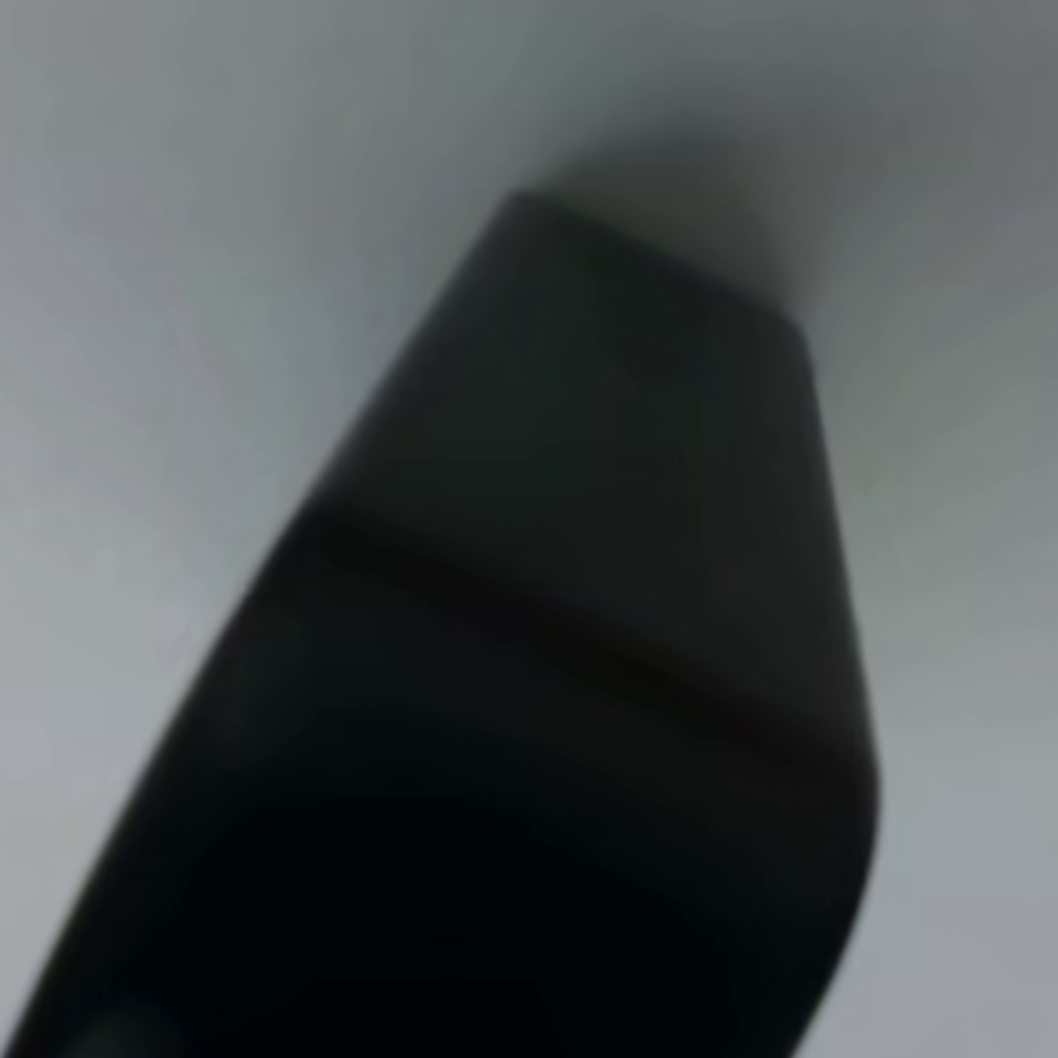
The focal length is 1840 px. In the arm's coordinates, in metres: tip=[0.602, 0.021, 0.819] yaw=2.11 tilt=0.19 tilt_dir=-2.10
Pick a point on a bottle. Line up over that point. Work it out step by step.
Bottle: at (566, 624)
Spot straight below the gripper: (580, 814)
Gap right in the image ≈ -0.001 m
Gap up in the image ≈ 0.022 m
Image right, in the arm's axes = (cos(yaw), sin(yaw)) = (cos(2.11), sin(2.11)) = (-0.513, 0.858)
Image up, in the arm's axes = (-sin(yaw), cos(yaw)) = (-0.858, -0.513)
Move = gap right × image right + gap up × image up = -0.001 × (-0.513, 0.858) + 0.022 × (-0.858, -0.513) = (-0.018, -0.012) m
New position = tip + move = (0.602, 0.021) + (-0.018, -0.012) = (0.584, 0.009) m
Length of the move = √((-0.018)² + (-0.012)²) = 0.022 m
Already lined up (within 0.02 m)? 0.022 ≥ 0.02, so no
